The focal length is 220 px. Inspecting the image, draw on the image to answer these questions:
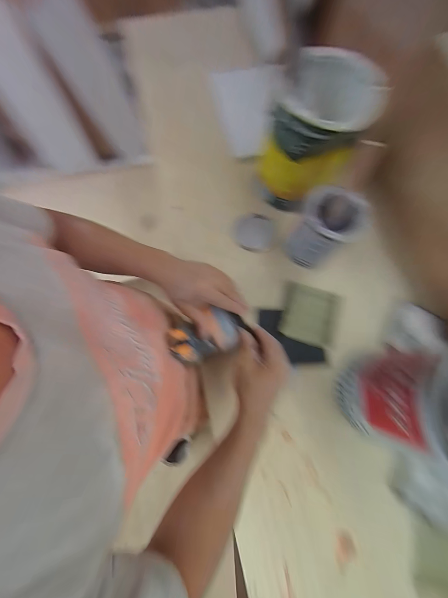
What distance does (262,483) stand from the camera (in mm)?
379

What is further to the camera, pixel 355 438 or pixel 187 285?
pixel 355 438

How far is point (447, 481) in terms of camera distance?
346 mm

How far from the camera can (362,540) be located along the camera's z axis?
1.198 ft

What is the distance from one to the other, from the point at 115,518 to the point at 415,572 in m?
0.516

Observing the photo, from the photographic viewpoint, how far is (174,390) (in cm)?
31.7

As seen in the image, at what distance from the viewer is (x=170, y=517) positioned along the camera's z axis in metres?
0.270

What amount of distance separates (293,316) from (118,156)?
179.4 cm

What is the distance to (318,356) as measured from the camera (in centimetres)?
43.1

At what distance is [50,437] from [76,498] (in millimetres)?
40

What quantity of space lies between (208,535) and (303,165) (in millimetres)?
543

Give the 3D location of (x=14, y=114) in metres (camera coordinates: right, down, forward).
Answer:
(-1.270, -1.122, 1.330)

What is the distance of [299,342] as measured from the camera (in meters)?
0.434

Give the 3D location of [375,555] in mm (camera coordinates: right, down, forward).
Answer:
(248, 419, 358)

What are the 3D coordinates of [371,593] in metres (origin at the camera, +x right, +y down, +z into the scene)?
(0.232, 0.463, 0.344)

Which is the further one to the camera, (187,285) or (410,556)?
(410,556)

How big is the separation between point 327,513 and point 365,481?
87 millimetres

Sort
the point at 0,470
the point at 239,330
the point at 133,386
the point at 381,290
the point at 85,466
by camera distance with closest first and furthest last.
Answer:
the point at 0,470 < the point at 85,466 < the point at 133,386 < the point at 239,330 < the point at 381,290

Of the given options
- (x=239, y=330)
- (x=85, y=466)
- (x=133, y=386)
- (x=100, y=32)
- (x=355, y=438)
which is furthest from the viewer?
(x=100, y=32)

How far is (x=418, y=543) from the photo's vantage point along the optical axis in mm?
359

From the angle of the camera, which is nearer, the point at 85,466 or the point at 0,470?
the point at 0,470

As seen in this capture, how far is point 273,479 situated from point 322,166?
550mm

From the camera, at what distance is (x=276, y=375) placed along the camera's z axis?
0.288 metres
